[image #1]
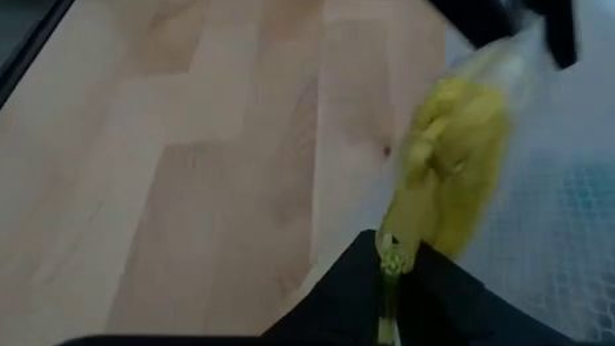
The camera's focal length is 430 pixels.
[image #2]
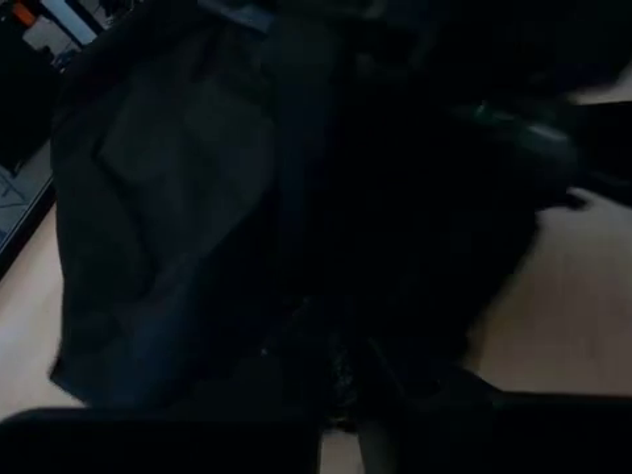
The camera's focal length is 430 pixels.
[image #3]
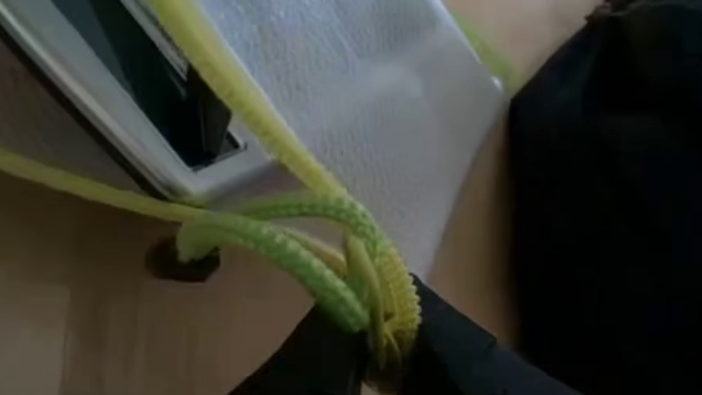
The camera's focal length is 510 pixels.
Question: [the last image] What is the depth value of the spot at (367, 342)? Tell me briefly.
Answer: The depth of the spot at (367, 342) is 79 millimeters.

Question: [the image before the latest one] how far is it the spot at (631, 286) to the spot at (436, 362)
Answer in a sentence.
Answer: Going straight from the spot at (631, 286) to the spot at (436, 362) covers 198 millimeters.

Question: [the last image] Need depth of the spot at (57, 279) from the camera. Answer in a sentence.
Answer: Along the camera's viewing axis, the spot at (57, 279) is 120 millimeters out.

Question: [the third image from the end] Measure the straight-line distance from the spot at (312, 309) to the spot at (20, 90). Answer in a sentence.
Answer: In the real scene, the spot at (312, 309) and the spot at (20, 90) are separated by 294 millimeters, point to point.

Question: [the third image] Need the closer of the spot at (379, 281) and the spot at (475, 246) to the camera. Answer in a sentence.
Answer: Depth-wise, of the spot at (379, 281) and the spot at (475, 246), the nearer is the spot at (379, 281).

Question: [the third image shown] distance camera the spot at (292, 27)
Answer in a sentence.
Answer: The estimated depth of the spot at (292, 27) from the camera is 176 millimeters.

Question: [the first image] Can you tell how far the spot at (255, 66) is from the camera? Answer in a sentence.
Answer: The distance from the camera to the spot at (255, 66) is 272 millimeters.

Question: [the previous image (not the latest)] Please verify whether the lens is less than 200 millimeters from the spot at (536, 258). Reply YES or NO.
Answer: NO

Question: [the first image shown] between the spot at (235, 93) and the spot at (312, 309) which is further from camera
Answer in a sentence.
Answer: Of the spot at (235, 93) and the spot at (312, 309), the one sitting further away is the spot at (235, 93).

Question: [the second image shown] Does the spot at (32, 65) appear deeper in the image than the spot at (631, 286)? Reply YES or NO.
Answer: YES

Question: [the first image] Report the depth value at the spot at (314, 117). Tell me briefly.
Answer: The scene depth at the spot at (314, 117) is 238 millimeters.

